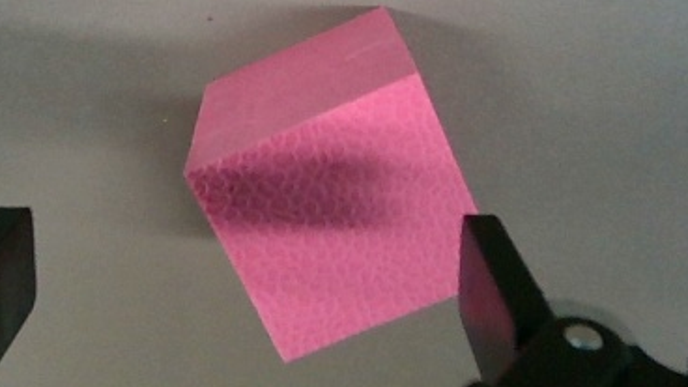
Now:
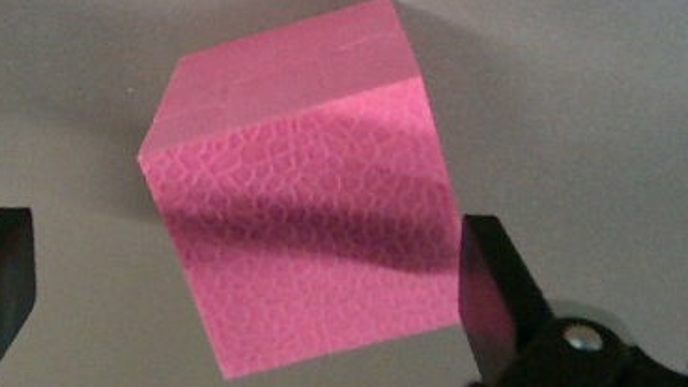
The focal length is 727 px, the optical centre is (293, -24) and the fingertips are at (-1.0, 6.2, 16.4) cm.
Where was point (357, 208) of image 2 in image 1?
[380, 195]
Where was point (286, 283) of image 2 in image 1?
[326, 268]
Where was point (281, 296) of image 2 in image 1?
[323, 280]
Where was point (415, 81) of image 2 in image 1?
[414, 77]
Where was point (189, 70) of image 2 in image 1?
[217, 94]
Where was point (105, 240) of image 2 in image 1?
[159, 257]
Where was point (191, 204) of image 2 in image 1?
[235, 210]
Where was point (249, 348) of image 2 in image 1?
[301, 331]
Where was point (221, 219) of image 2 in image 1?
[263, 220]
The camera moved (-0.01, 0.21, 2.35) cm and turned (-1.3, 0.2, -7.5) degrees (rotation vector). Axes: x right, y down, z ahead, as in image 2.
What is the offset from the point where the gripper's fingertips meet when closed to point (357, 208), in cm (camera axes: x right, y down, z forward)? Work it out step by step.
Same point in image 1: (380, 195)
Lens distortion: small
Without the rotation = (380, 195) rotated by (1.3, -0.2, 7.5) degrees = (349, 186)
Disparity in y = 186 - 208 = -22 px
Pixels from centre = 186 - (-24) = 210 px
Depth = (focal length * move down - pixels from centre * move ahead) / disparity = (727 * 0.21 - 210 * 2.35) / (-22) = (152.67 - 493.5) / (-22) = -340.83 / (-22) = 15.5 cm
Right of the camera = (x - centre x) * depth / focal length = (357 - 293) * 15.5 / 727 = 1.4 cm
Down from the camera = (y - centre y) * depth / focal length = (208 - (-24)) * 15.5 / 727 = 4.9 cm
Offset = (right, down, depth) - fingertips = (1.4, 4.9, 15.5) - (-1.0, 6.2, 16.4) = (2.4, -1.3, -0.9) cm
Between the fingers? maybe
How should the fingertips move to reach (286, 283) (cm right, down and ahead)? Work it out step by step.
Same point in image 1: (326, 268)
Lens distortion: small
Without the rotation = (326, 268) rotated by (1.3, -0.2, 7.5) degrees = (286, 251)
Disparity in y = 251 - 283 = -32 px
Pixels from centre = 251 - (-24) = 275 px
Depth = (focal length * move down - pixels from centre * move ahead) / disparity = (727 * 0.21 - 275 * 2.35) / (-32) = (152.67 - 646.25) / (-32) = -493.58 / (-32) = 15.4 cm
Right of the camera = (x - centre x) * depth / focal length = (286 - 293) * 15.4 / 727 = -0.1 cm
Down from the camera = (y - centre y) * depth / focal length = (283 - (-24)) * 15.4 / 727 = 6.5 cm
Offset = (right, down, depth) - fingertips = (-0.1, 6.5, 15.4) - (-1.0, 6.2, 16.4) = (0.9, 0.3, -1.0) cm
Between the fingers? yes
